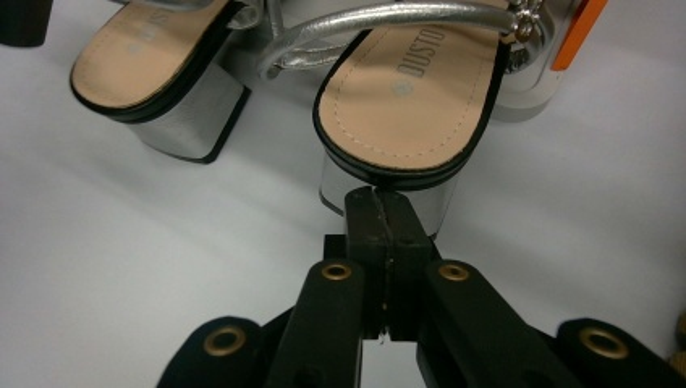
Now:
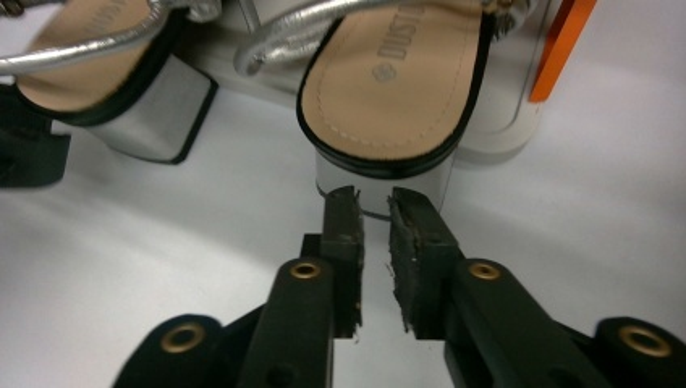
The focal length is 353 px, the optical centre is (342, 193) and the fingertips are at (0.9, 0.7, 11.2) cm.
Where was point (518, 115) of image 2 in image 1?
[541, 79]
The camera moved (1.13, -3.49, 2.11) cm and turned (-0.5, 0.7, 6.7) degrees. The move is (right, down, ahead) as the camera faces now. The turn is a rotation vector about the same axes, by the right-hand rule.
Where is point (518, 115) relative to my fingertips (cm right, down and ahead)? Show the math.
In image 1: (541, 79)
Lens distortion: small
With the camera's turn undone = (541, 79) rotated by (0.5, -0.7, -6.7) degrees = (521, 54)
Disparity in y = 54 - 115 = -61 px
Pixels from centre = 54 - 193 = -139 px
Depth = (focal length × move down - pixels from centre × move ahead) / disparity = (353 × (-3.49) - (-139) × 2.11) / (-61) = (-1231.97 - (-293.29)) / (-61) = -938.68 / (-61) = 15.4 cm
Right of the camera = (x - centre x) × depth / focal length = (518 - 342) × 15.4 / 353 = 7.7 cm
Down from the camera = (y - centre y) × depth / focal length = (115 - 193) × 15.4 / 353 = -3.4 cm
From the fingertips = (right, down, depth) - fingertips = (7.7, -3.4, 15.4) - (0.9, 0.7, 11.2) = (6.8, -4.1, 4.2) cm
Between the fingers? no
